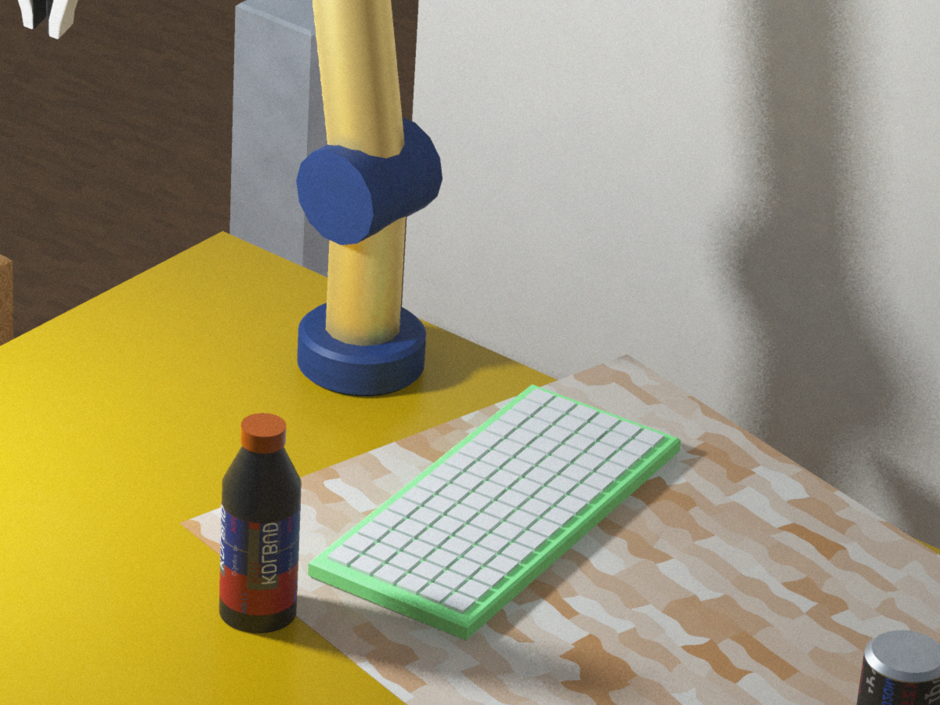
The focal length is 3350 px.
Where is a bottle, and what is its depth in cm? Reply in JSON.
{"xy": [260, 530], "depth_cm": 222.8}
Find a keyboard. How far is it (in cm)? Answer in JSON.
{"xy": [494, 511], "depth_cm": 238.7}
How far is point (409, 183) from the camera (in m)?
2.48
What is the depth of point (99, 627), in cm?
226.6
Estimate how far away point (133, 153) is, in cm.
489.0
